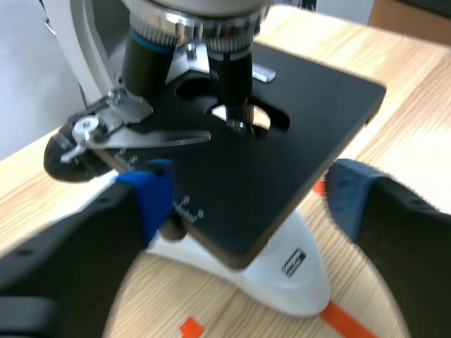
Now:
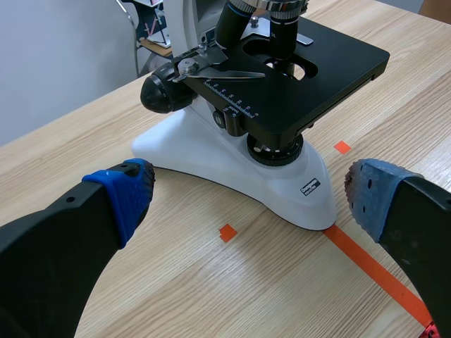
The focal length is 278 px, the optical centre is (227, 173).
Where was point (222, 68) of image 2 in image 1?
[144, 128]
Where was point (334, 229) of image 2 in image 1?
[330, 309]
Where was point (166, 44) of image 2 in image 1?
hidden
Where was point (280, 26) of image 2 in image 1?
[223, 63]
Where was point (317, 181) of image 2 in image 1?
[301, 252]
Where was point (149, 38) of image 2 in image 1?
hidden
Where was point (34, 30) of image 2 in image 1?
out of view
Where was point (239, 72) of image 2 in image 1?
[171, 132]
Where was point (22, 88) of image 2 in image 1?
out of view
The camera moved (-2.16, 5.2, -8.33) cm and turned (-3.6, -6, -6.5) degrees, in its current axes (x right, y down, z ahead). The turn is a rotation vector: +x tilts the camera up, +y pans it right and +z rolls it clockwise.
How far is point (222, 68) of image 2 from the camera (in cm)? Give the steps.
Same point in image 1: (144, 128)
Lens distortion: small
With the camera's turn undone = (144, 128) rotated by (3.6, 6, 6.5) degrees = (180, 104)
Disparity in x = 180 - 222 = -42 px
Pixels from centre = 180 - 227 = -47 px
Depth = (focal length · move right - pixels from centre · move ahead) / disparity = (278 · (-2.16) - (-47) · (-8.33)) / (-42) = (-600.48 - 391.51) / (-42) = -991.99 / (-42) = 23.6 cm
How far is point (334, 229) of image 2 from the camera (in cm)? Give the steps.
Same point in image 1: (330, 309)
Lens distortion: small
With the camera's turn undone = (330, 309) rotated by (3.6, 6, 6.5) degrees = (345, 306)
Disparity in y = 306 - 229 = 77 px
Pixels from centre = 306 - 173 = 133 px
Depth = (focal length · move down - pixels from centre · move ahead) / disparity = (278 · 5.2 - 133 · (-8.33)) / 77 = (1445.6 - (-1107.89)) / 77 = 2553.49 / 77 = 33.2 cm
